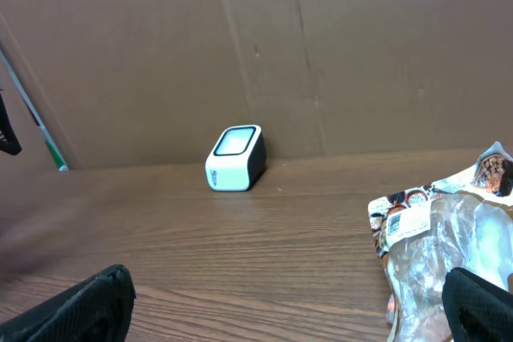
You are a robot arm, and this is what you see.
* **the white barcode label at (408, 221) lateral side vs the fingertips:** right
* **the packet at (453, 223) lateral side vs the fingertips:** right
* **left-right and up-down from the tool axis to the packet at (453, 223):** right by 12.0 centimetres, down by 6.6 centimetres
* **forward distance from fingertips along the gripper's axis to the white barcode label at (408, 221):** 15.4 centimetres
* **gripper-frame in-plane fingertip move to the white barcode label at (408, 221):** right by 9.6 centimetres, down by 8.3 centimetres
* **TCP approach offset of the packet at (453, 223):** 12.7 centimetres
